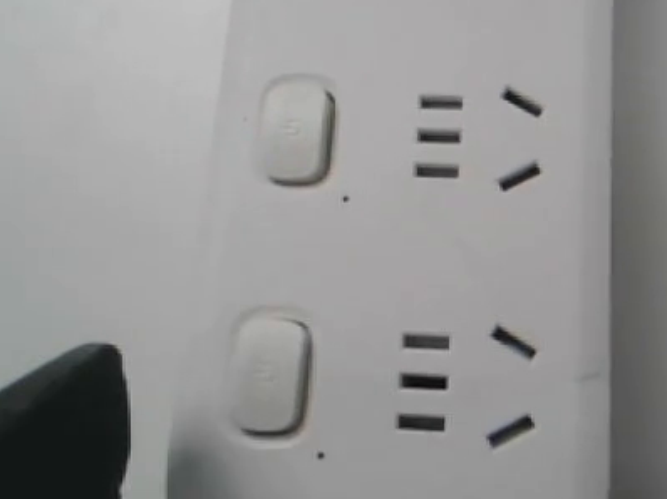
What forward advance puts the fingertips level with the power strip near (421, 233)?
About 1.4 centimeters, forward only.

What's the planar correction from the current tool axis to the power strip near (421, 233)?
Shift 0.6 centimeters left and 2.5 centimeters up.

